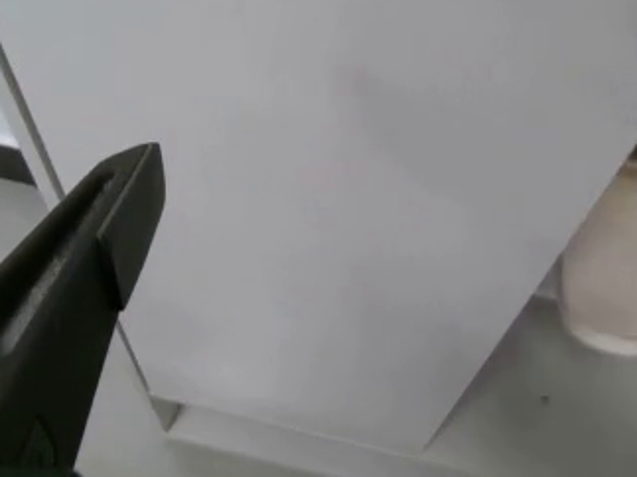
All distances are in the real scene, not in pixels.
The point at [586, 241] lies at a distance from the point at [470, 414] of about 208 mm.
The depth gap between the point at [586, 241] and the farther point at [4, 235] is 312 mm.
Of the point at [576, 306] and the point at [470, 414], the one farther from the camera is the point at [470, 414].
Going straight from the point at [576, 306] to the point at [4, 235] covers 648 mm.
